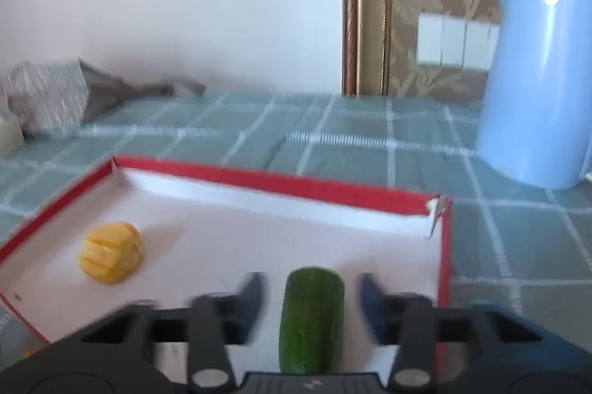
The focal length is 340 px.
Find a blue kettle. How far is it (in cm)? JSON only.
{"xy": [541, 124], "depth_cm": 29.0}
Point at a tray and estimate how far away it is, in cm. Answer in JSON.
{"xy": [211, 226], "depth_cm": 26.4}
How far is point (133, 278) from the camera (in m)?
0.217
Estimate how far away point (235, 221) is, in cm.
26.7
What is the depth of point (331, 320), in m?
0.162
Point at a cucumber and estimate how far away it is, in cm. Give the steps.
Pixel: (311, 336)
Endpoints: (281, 319), (342, 322)
Apparent size = sqrt((342 - 281)**2 + (322 - 319)**2) = 61 px
True size ~ 3.0 cm
Distance from the camera = focal length * true size / apparent size = 340 * 3.0 / 61 = 16.7 cm
